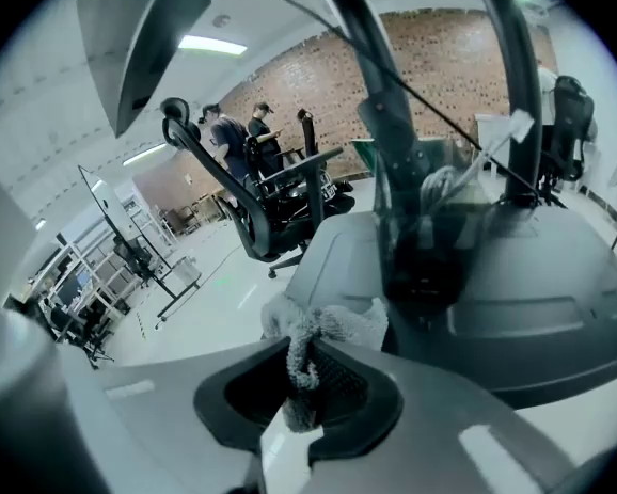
A string stretched from point [404, 316] to the cloth @ [319, 327] would measure 7.5 cm.
Between point [275, 229] and the cloth @ [319, 327], the nearer to the camera turns out to be the cloth @ [319, 327].
The image puts point [352, 164] at a depth of 256.4 cm.
The image puts point [191, 297] at a depth of 141.9 cm.
